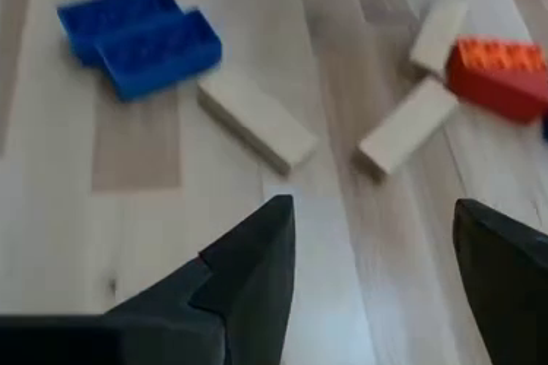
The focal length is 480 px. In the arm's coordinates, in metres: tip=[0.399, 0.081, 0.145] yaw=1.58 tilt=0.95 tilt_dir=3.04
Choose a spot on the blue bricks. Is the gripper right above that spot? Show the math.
Blue bricks: pixel (143, 35)
Spot straight below the gripper: (309, 333)
Error right in the picture ≈ -0.107 m
Error up in the picture ≈ 0.155 m
Picture right, in the arm's axes = (cos(yaw), sin(yaw)) = (cos(1.58), sin(1.58)) = (-0.009, 1.000)
Picture up, in the arm's axes = (-sin(yaw), cos(yaw)) = (-1.000, -0.009)
Move = error right · picture right + error up · picture up = -0.107 · (-0.009, 1.000) + 0.155 · (-1.000, -0.009) = (-0.154, -0.108) m
Goal = tip + move = (0.399, 0.081) + (-0.154, -0.108) = (0.245, -0.027) m
Distance to move = √((-0.154)² + (-0.108)²) = 0.188 m
Lined up (within 0.02 m)? 0.188 ≥ 0.02, so no
